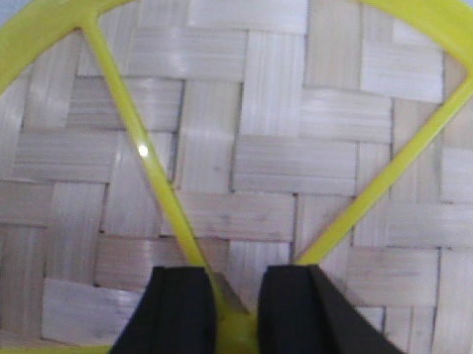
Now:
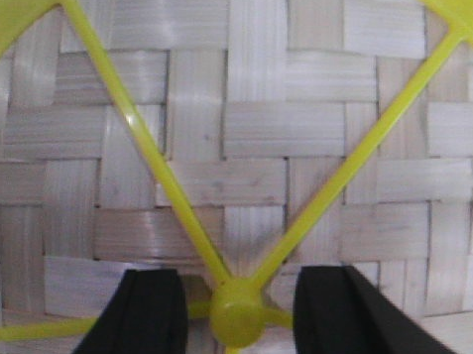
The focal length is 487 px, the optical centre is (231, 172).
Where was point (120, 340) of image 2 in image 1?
on the gripper
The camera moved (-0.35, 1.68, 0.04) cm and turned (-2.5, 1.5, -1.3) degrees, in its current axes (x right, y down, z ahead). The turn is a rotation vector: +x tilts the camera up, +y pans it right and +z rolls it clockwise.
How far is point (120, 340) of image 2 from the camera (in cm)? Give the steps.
In image 1: it moves with the camera, so can't triangulate
Depth by eye ~ 8.7 cm
